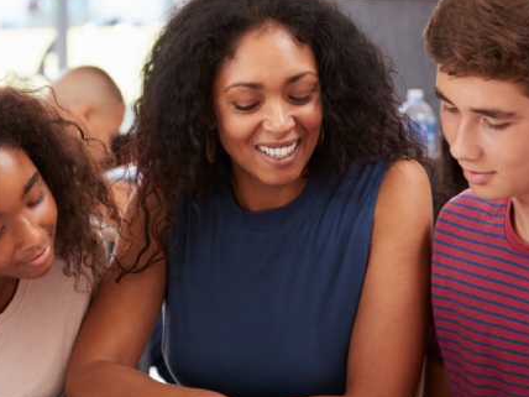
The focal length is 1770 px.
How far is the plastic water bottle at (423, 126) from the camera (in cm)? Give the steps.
Edges: (406, 92), (436, 150)
True size ≈ 16.6 cm
Apparent size = √((436 - 406)² + (150 - 92)²) = 65 px
Distance from the camera = focal length × true size / apparent size = 1770 × 16.6 / 65 = 452.0 cm
